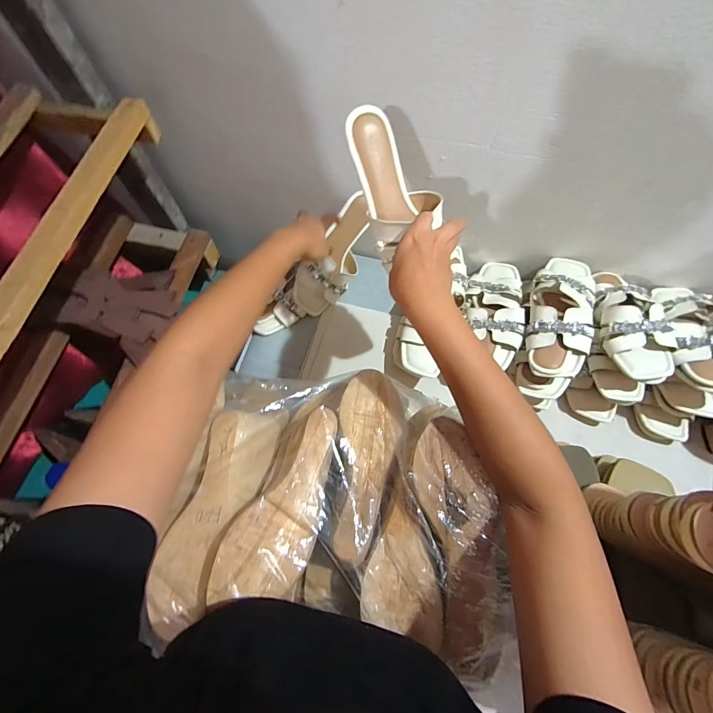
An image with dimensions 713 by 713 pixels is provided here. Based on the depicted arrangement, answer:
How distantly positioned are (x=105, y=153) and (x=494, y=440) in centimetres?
56.8

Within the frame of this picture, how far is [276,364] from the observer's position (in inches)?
26.31

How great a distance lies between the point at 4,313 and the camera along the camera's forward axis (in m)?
0.360

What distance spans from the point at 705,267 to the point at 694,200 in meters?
0.153

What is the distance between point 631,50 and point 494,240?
0.295m

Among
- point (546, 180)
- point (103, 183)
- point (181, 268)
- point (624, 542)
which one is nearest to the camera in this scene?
point (624, 542)

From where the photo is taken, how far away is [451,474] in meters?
0.330

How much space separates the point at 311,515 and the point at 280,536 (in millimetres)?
33

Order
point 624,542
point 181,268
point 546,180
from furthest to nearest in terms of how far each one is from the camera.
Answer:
point 181,268, point 546,180, point 624,542

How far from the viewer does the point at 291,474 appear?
350 millimetres

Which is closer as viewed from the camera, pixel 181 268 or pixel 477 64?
pixel 477 64

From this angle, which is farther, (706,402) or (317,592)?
(706,402)

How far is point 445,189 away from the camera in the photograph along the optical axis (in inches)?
22.38

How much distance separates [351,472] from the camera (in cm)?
37.1

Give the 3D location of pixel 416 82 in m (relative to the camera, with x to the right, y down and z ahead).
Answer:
(0.075, -0.343, 0.440)

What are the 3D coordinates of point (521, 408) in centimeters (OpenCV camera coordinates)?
(14.4, 4.5, 30.4)

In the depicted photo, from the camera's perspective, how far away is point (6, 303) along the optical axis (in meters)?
0.364

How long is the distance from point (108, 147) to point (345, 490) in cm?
51.8

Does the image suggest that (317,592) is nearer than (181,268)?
Yes

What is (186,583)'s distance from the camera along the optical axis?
325 millimetres

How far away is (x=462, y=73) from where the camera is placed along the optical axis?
0.419 metres

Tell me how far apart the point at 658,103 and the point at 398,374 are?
0.486 meters

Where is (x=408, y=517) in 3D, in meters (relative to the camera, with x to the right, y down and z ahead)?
(0.053, 0.164, 0.357)
